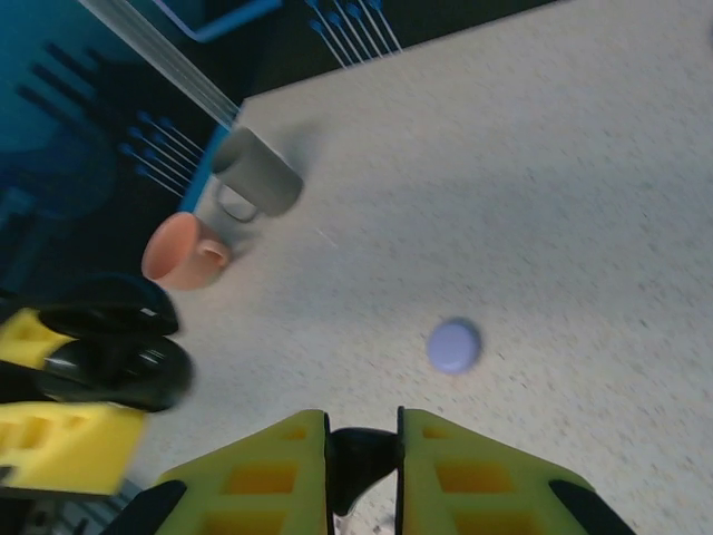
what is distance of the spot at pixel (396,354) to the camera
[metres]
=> ~0.448 m
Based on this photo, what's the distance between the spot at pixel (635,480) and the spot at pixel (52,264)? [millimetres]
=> ~811 mm
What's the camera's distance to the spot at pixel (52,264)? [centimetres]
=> ~69.9 cm
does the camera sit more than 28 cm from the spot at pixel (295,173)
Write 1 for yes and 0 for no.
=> 1
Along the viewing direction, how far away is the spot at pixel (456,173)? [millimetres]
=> ~510 mm
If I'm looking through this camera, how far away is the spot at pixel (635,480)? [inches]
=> ~11.9 in
